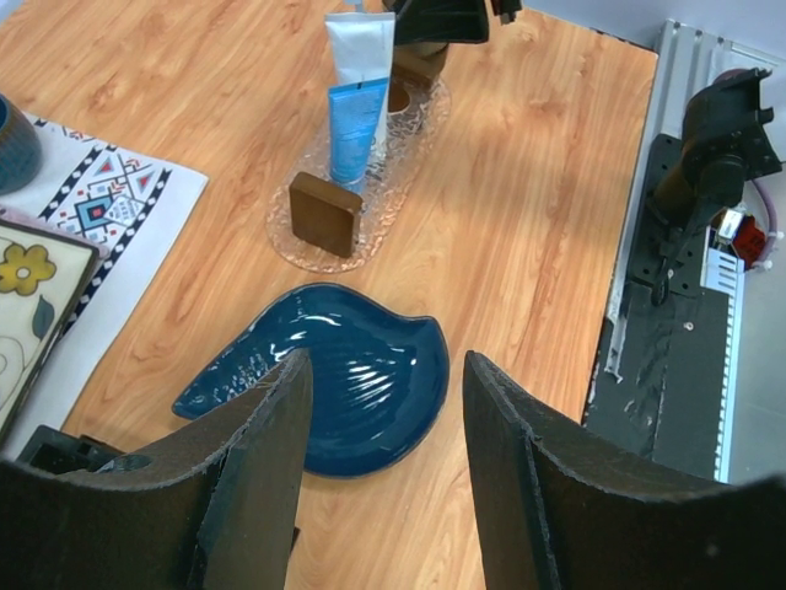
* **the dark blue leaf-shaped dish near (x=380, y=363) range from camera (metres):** 0.435
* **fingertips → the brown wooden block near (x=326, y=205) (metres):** 0.302
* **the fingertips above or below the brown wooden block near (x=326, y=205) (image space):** below
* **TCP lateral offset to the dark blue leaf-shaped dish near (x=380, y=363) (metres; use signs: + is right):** -0.008
